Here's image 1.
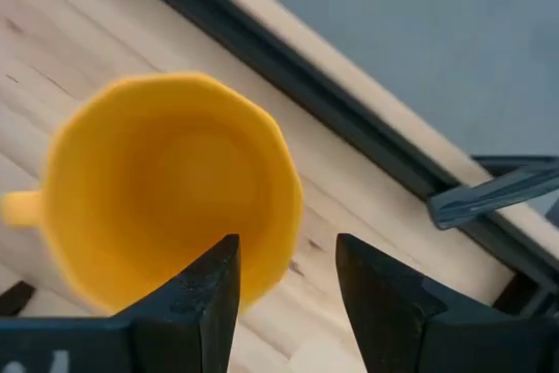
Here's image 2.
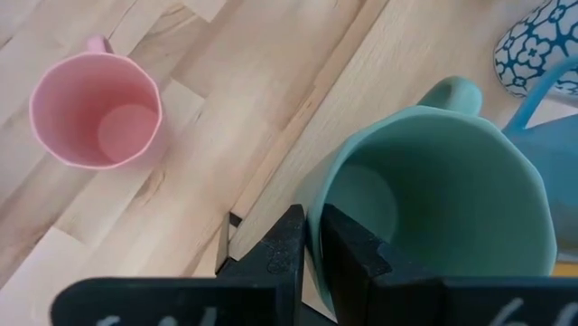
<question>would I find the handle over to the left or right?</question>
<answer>Right.</answer>
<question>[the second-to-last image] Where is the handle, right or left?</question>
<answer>Left.</answer>
